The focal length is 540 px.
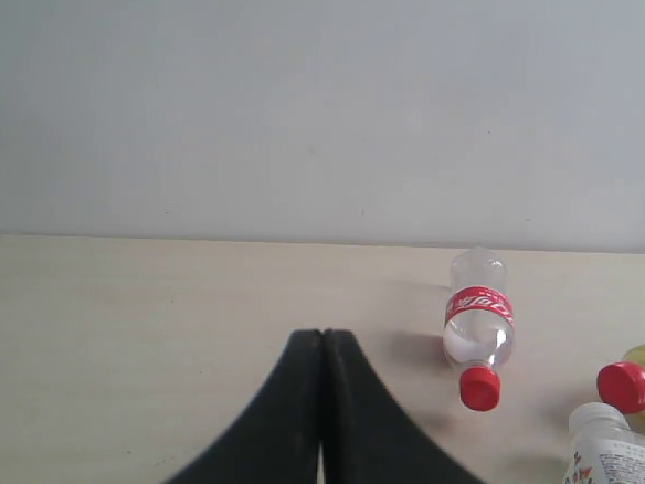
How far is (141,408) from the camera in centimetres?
42.5

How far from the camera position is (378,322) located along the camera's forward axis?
57.1 centimetres

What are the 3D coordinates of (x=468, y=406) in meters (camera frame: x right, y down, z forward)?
(0.114, 0.128, 0.432)

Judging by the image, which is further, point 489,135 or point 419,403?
point 489,135

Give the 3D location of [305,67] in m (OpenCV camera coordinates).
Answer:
(-0.020, -0.208, 0.645)

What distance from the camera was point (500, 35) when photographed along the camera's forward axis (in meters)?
0.661

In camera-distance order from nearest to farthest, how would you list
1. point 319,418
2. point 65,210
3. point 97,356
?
point 319,418 → point 97,356 → point 65,210

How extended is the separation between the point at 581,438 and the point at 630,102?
0.528 metres

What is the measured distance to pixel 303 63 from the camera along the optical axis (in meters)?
0.643

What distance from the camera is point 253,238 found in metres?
0.744

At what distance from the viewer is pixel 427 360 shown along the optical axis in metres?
0.519

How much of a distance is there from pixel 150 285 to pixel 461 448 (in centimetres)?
35.7

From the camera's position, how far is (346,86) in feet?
2.175

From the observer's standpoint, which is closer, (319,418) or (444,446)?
(319,418)

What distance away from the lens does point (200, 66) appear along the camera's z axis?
62.9 cm

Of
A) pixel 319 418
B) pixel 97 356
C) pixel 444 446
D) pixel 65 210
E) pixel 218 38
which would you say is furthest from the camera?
pixel 65 210

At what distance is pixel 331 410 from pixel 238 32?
1.959ft

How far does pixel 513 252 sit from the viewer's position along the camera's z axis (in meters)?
0.787

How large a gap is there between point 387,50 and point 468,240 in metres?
0.302

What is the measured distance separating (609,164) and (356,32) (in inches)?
16.09

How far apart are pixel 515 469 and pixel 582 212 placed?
503mm

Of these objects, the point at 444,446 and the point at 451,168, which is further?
the point at 451,168

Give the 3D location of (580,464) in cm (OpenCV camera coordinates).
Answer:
(16.4, 14.1, 35.3)
